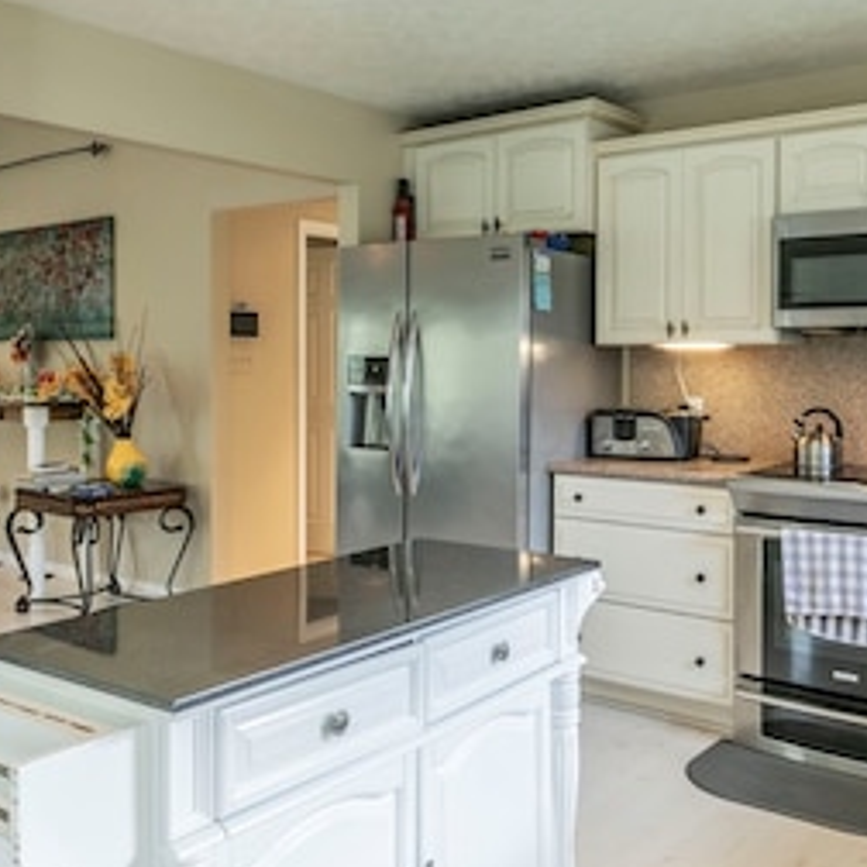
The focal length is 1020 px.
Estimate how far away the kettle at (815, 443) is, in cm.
374.8
